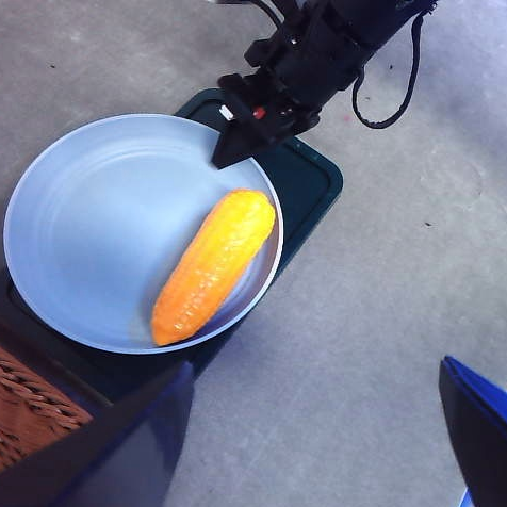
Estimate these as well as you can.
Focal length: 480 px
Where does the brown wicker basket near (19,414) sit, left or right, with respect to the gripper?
Left for the brown wicker basket near (19,414).
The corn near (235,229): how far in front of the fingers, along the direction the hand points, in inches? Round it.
Still 9 inches.
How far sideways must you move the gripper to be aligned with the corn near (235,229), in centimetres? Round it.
Maybe 6 centimetres left.
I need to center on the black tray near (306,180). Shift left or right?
The black tray near (306,180)? left.
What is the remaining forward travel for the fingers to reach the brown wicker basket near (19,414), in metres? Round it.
The brown wicker basket near (19,414) is 0.14 metres ahead.
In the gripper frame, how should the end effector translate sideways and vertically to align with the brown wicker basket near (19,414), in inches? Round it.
The sideways and vertical offset from the gripper's axis to the brown wicker basket near (19,414) is 7 inches left and 5 inches down.
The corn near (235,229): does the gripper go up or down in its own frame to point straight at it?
For pointing at the corn near (235,229), the required vertical shift in the gripper's frame is down.
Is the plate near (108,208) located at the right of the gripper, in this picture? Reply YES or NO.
NO.
